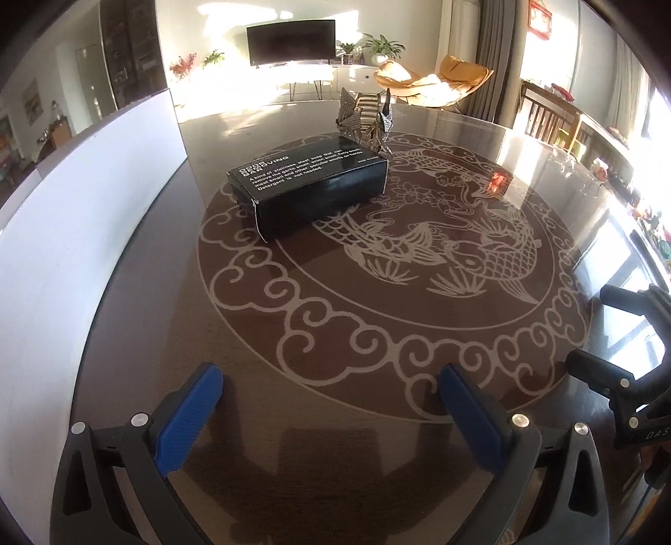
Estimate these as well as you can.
Point to a glossy tabletop. Don't guess: give "NOT_FOUND" if it isn't shown. Answer: (378,344)
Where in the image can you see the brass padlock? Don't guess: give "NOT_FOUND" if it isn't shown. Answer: NOT_FOUND
